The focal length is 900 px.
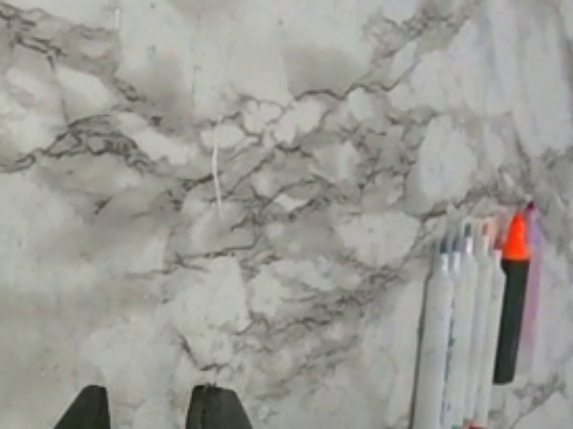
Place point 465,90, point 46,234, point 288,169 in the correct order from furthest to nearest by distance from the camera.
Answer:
point 465,90 > point 288,169 > point 46,234

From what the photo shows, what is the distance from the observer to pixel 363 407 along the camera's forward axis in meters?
0.42

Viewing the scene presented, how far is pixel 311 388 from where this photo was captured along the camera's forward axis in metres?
0.38

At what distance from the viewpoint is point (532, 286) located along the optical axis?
1.839 feet

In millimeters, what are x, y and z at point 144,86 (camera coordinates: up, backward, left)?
(40, -289, 45)

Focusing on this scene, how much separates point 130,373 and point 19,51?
0.11 metres

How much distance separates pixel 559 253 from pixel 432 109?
0.22m

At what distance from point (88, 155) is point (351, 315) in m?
0.17

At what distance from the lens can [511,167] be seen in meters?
0.55

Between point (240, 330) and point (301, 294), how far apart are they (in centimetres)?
4.2

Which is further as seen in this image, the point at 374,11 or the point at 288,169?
the point at 374,11

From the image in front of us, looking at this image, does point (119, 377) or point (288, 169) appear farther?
point (288, 169)

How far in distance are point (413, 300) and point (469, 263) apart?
4.7 centimetres

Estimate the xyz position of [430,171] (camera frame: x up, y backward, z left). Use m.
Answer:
(0.020, -0.460, -0.070)

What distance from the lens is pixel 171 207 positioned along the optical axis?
302 millimetres

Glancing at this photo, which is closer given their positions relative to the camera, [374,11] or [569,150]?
[374,11]

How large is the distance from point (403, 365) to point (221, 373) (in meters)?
0.15

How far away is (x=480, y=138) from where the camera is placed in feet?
1.67

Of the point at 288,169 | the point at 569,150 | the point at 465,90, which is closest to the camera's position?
the point at 288,169

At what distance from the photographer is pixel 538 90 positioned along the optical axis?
57.7 cm

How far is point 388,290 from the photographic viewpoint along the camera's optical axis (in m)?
0.43

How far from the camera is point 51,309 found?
0.26 m

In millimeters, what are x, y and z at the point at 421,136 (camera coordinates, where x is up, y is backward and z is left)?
(37, -449, -64)
